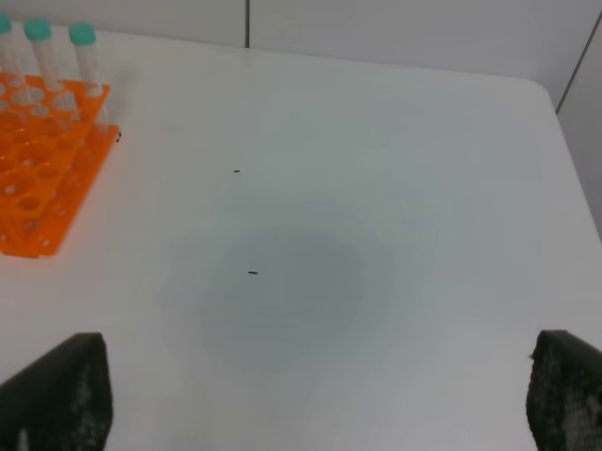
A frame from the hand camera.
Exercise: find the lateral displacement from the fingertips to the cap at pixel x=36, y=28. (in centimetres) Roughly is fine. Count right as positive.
-20
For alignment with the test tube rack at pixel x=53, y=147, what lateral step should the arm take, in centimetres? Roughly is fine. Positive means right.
-20
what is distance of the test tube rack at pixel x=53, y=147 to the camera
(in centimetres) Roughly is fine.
48
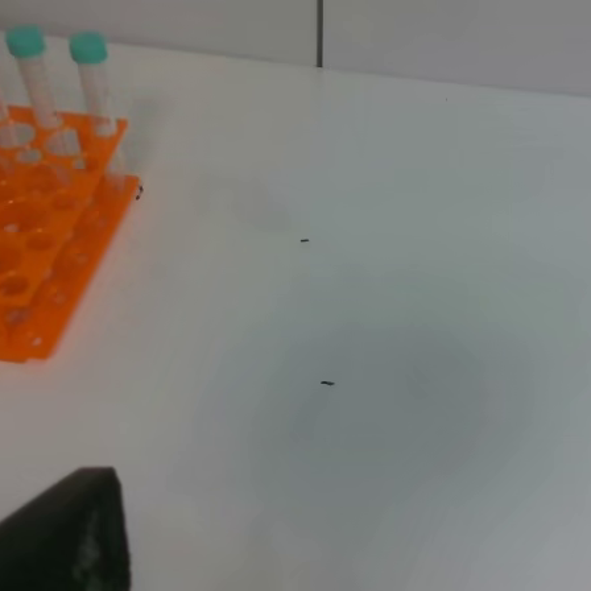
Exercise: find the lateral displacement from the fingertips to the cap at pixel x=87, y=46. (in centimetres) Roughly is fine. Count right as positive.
-17
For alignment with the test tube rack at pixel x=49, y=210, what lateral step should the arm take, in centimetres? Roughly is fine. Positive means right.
-20
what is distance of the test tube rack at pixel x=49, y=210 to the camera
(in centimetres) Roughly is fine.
48
